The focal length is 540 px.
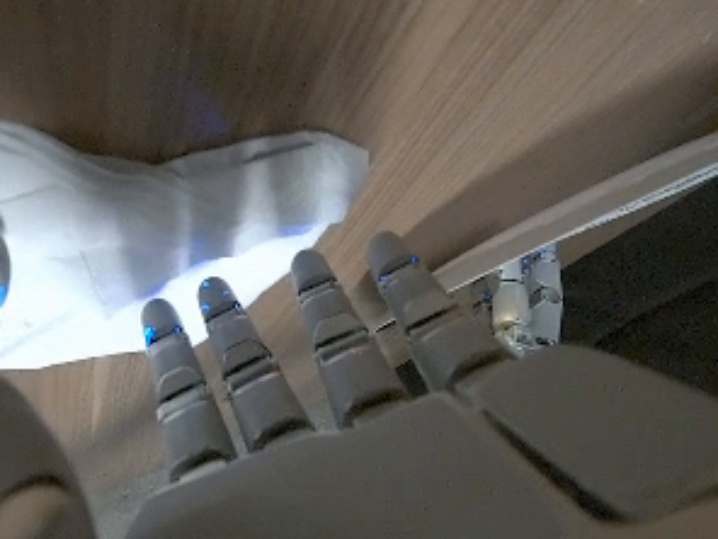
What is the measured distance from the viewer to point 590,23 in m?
0.21

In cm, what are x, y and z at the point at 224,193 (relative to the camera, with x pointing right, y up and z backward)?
(-4.1, 2.2, -16.2)

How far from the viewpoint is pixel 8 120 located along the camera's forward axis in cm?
10.2

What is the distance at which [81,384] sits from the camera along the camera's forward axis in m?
0.28

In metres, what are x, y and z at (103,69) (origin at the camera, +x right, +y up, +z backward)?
(-0.053, 0.039, -0.106)

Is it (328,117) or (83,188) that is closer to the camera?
(83,188)

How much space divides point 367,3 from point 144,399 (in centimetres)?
34.2

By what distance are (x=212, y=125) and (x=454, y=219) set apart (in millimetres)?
217

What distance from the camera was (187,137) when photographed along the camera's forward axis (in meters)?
0.14

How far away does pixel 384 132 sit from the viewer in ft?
0.65

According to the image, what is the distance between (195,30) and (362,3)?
0.04m

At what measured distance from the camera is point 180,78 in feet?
0.40

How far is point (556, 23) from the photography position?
0.643 ft

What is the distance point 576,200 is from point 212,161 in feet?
1.03

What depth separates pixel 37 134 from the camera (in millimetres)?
107

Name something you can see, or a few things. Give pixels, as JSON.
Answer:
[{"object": "flat white paper", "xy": [665, 168]}, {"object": "crumpled white cloth", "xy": [120, 224]}]

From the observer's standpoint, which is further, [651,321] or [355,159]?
[651,321]

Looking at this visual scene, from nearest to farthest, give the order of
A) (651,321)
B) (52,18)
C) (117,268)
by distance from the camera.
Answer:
1. (52,18)
2. (117,268)
3. (651,321)
